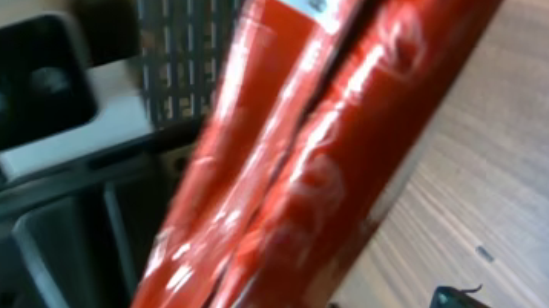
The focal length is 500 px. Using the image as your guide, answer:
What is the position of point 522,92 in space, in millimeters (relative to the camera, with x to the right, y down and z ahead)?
(125, -32, 279)

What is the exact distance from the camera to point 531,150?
0.279m

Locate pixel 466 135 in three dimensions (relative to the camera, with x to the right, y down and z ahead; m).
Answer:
(0.114, -0.012, 0.325)

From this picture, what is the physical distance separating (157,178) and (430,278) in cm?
29.0

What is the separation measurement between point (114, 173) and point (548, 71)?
21.7cm

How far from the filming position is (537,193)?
11.04 inches

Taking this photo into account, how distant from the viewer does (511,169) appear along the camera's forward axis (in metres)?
0.295

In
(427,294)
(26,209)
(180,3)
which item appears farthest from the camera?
(180,3)

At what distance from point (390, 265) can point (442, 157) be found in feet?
0.419

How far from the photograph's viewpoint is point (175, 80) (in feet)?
1.577

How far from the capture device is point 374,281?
0.469 metres

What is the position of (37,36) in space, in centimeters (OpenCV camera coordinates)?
(-6.1, -3.1, 11.9)

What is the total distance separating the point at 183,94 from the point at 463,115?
0.266 meters

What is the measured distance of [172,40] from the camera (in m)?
0.457

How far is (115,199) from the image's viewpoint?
0.468 feet

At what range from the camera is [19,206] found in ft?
0.468

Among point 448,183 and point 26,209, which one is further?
point 448,183

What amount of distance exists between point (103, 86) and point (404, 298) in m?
0.345

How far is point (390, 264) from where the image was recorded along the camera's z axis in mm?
440

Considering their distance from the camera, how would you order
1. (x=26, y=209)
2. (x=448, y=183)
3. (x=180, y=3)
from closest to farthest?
(x=26, y=209), (x=448, y=183), (x=180, y=3)

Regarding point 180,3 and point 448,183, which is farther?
point 180,3
